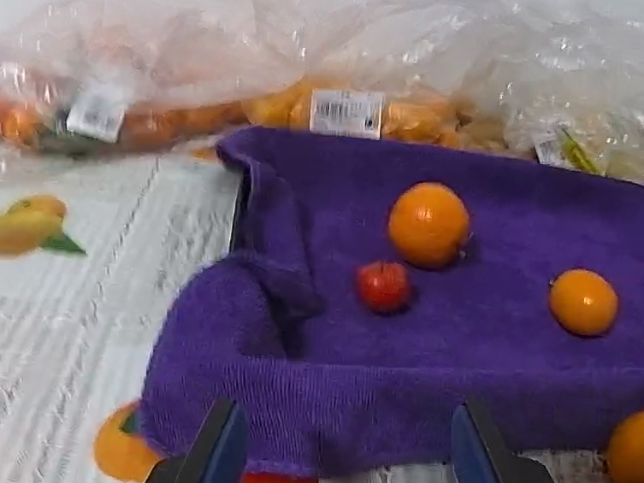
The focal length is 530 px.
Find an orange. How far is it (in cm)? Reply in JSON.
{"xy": [427, 227], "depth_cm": 25.8}
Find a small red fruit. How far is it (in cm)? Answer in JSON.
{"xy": [384, 285], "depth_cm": 23.3}
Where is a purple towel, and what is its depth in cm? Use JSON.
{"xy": [341, 389], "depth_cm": 16.2}
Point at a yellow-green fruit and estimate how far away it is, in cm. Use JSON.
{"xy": [8, 235], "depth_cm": 24.7}
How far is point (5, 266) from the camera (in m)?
0.228
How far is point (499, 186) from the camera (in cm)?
34.9
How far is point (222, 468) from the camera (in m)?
0.094
